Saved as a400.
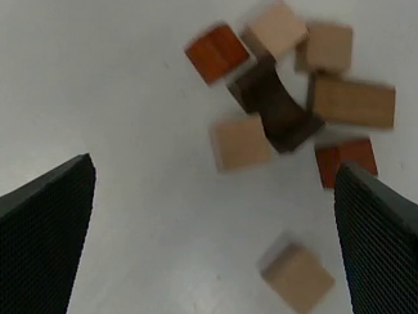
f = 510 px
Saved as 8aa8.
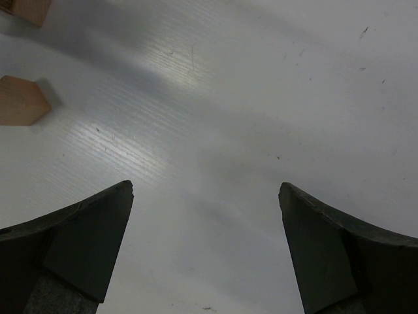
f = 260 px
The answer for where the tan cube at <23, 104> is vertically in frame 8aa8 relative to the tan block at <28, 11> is down.
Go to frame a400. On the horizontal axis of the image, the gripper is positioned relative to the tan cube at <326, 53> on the left.
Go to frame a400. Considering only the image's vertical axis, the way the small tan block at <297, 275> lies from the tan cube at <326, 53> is down.
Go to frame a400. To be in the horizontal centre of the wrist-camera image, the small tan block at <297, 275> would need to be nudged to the left.
